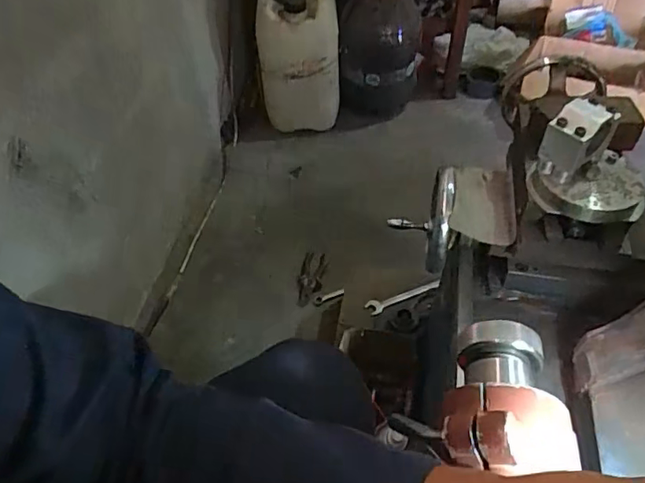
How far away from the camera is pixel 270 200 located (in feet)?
5.986

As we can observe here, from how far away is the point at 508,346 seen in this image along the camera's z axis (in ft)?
1.208

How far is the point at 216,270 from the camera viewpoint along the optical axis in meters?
1.391

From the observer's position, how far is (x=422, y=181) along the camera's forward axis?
5.461 ft

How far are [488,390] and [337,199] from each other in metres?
1.470

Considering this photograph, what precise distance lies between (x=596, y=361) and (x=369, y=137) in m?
1.212

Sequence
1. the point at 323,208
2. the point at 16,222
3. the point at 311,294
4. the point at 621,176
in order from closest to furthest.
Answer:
the point at 621,176, the point at 16,222, the point at 311,294, the point at 323,208

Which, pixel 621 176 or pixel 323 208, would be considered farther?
pixel 323 208

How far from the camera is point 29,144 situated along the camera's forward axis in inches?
32.55

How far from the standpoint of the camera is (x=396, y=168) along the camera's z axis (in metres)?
1.665

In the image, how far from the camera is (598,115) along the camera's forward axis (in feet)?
1.679

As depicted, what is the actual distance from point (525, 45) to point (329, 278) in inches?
43.58

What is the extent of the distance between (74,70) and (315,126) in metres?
0.771

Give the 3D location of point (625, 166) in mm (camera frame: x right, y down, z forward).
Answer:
(313, -77, 554)

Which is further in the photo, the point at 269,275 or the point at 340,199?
the point at 340,199

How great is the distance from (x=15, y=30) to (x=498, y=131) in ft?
4.106

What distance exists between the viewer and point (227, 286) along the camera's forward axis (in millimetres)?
1371

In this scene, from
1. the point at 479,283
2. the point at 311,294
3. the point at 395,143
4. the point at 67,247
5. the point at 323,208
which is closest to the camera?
the point at 479,283

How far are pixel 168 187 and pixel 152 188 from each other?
0.135ft

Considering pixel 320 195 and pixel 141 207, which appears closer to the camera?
pixel 141 207

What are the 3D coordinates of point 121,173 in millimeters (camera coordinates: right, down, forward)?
(-515, -173, 1359)

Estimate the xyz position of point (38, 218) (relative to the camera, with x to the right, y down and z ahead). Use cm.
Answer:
(-50.2, -4.0, 93.8)

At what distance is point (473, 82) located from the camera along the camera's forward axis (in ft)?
6.268
